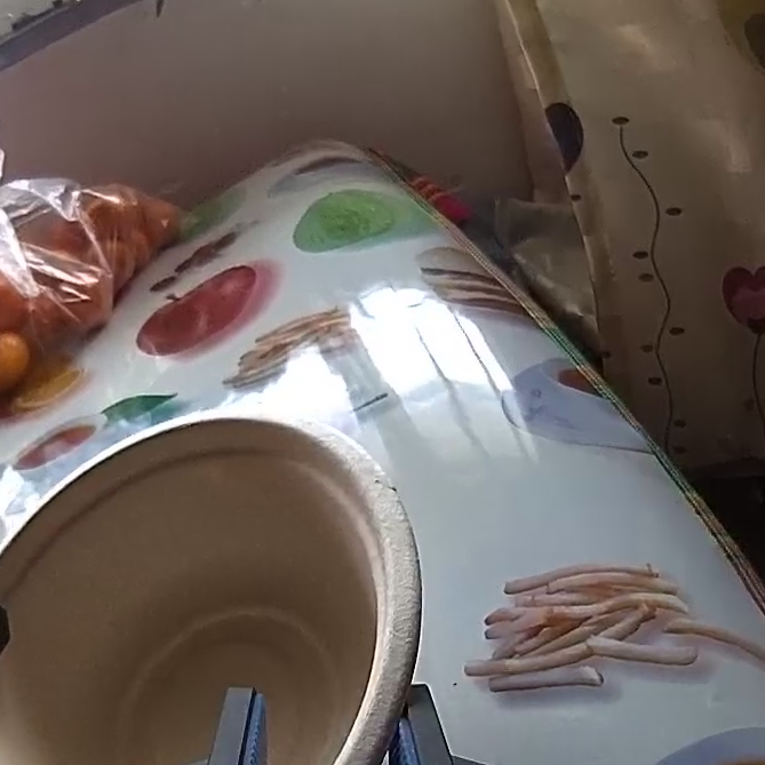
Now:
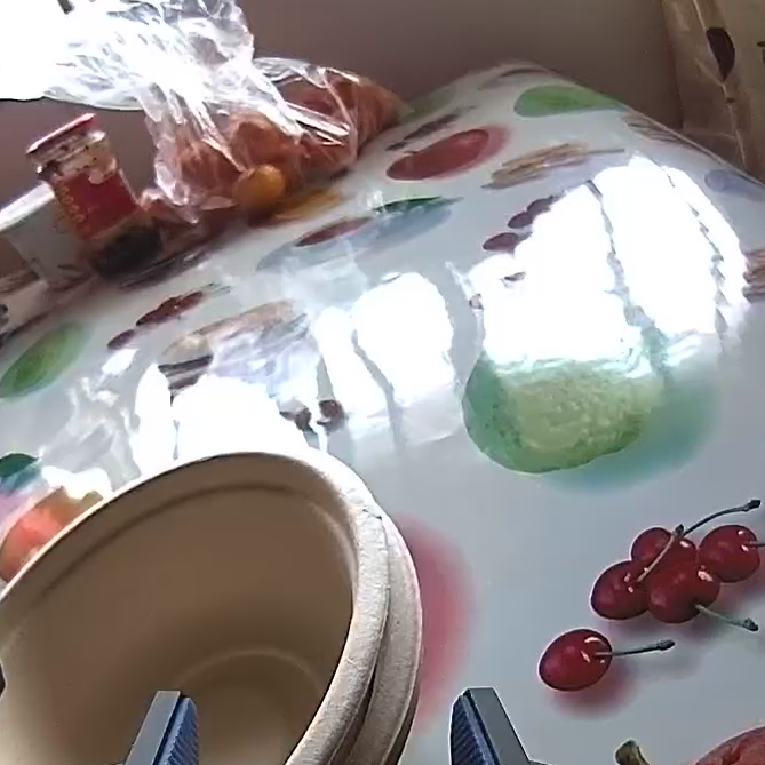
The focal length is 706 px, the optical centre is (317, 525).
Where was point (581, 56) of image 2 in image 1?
[408, 125]
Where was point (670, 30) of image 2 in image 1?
[517, 88]
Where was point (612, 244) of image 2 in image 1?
hidden
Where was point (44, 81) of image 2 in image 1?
out of view
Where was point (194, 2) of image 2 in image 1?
out of view
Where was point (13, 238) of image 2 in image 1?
out of view
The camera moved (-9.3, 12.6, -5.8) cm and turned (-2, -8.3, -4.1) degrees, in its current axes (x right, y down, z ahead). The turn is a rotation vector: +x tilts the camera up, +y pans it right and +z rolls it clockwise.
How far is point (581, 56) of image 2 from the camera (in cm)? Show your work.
Match in image 1: (408, 125)
Lens distortion: too large to triangulate
Estimated depth ≈ 59.3 cm
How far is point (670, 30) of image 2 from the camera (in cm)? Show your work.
Match in image 1: (517, 88)
Lens distortion: too large to triangulate
Estimated depth ≈ 53.5 cm
